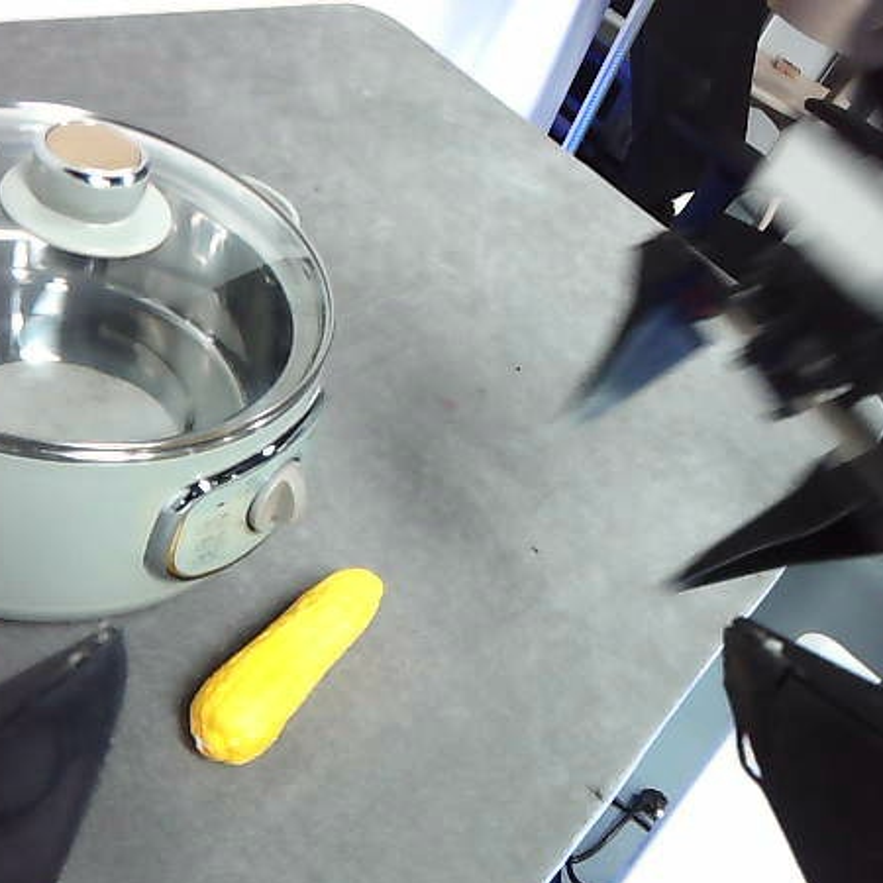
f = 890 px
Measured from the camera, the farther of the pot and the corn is the corn.
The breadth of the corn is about 1.5 inches.
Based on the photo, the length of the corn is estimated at 5.1 inches.
